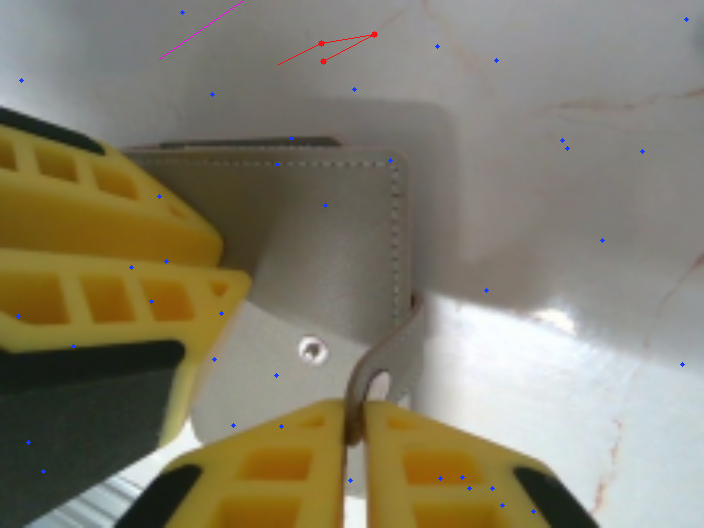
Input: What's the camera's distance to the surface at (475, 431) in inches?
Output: 5.1 inches
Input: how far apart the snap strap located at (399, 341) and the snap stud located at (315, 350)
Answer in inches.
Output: 1.1 inches
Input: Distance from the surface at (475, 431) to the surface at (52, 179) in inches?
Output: 5.0 inches
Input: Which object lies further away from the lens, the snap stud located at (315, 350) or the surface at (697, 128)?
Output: the snap stud located at (315, 350)
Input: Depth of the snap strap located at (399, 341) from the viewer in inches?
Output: 3.9 inches
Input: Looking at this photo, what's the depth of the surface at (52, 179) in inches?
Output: 3.3 inches
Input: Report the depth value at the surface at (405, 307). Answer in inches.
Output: 4.0 inches
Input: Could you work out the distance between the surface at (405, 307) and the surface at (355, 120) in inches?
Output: 1.8 inches
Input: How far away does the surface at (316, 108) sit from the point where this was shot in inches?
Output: 4.2 inches
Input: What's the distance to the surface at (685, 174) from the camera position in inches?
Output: 3.4 inches
